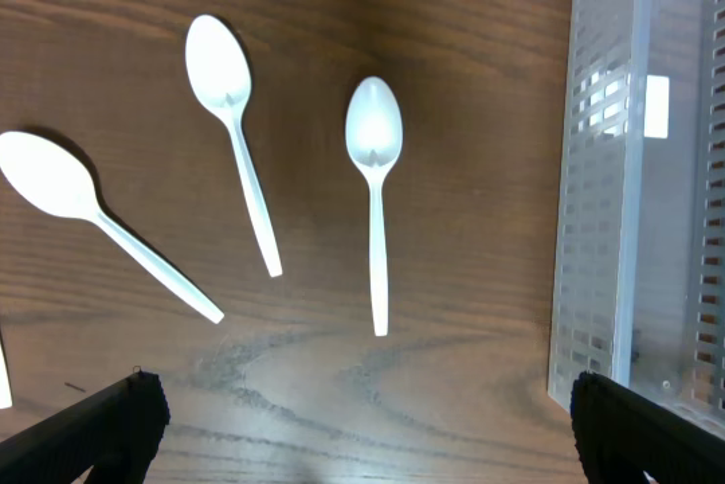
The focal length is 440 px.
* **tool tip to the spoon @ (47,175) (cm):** 27.2
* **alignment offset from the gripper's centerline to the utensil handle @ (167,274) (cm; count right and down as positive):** -12.6, 7.0
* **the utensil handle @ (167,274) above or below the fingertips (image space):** above
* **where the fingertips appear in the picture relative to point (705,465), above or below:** above
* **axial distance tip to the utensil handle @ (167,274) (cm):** 17.2
